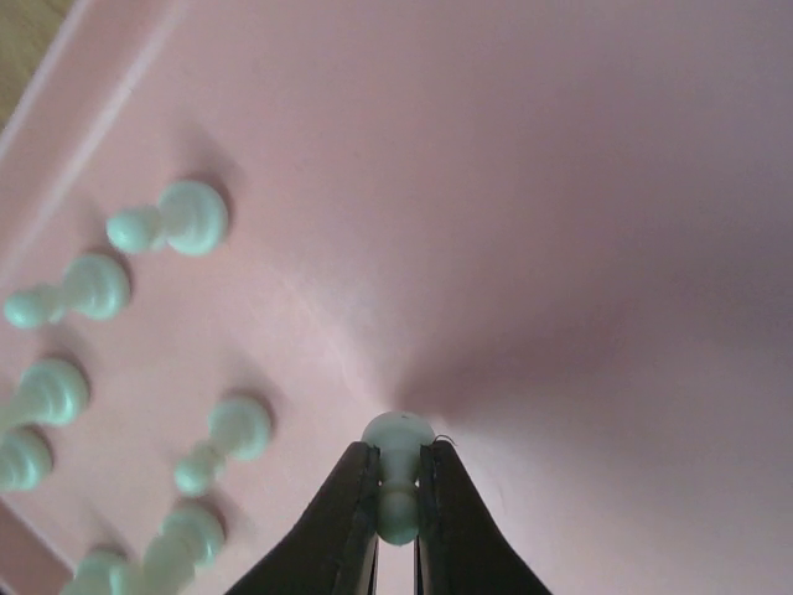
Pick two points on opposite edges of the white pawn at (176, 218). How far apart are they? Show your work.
Actual size ~ 2.3 cm
Edges: (110, 218), (227, 218)
Size in the image = 227 - 110 = 117 px
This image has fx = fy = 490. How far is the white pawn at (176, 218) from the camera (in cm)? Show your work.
Depth = focal length * actual size / size in the image = 490 * 2.3 / 117 = 9.6 cm
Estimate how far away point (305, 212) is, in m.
0.101
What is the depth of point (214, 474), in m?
0.102
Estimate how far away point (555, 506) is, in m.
0.105
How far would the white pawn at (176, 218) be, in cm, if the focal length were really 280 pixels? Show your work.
Depth = focal length * actual size / size in the image = 280 * 2.3 / 117 = 5.5 cm
